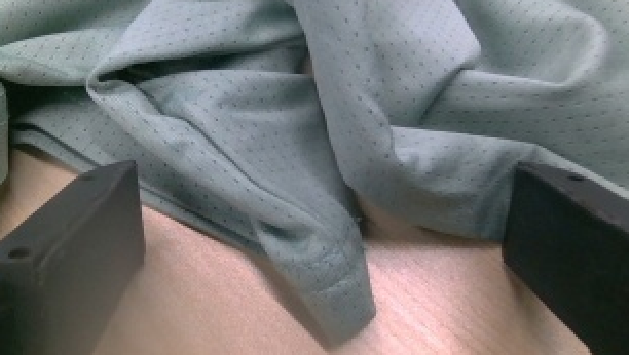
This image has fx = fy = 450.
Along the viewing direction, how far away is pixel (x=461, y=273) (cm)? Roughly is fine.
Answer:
10
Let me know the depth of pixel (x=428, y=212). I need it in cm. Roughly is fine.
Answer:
10
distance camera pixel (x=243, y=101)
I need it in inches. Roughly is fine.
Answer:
4
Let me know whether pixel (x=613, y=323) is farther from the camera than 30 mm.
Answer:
Yes.
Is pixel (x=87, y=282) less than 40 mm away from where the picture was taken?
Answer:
No.
